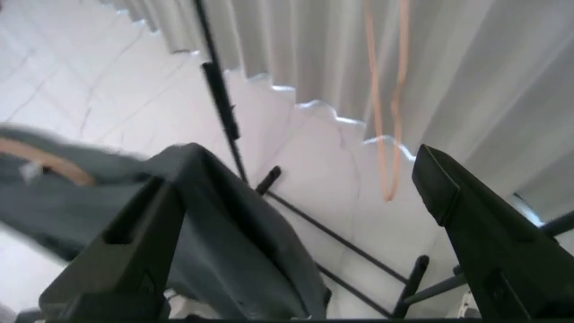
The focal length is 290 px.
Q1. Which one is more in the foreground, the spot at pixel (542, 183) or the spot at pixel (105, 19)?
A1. the spot at pixel (542, 183)

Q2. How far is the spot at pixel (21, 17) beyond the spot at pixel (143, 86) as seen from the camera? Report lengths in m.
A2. 0.43 m

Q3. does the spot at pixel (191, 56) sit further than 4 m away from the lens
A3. nope

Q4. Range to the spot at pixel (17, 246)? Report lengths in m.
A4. 1.23 m

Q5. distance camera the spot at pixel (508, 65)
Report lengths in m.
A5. 0.85 m

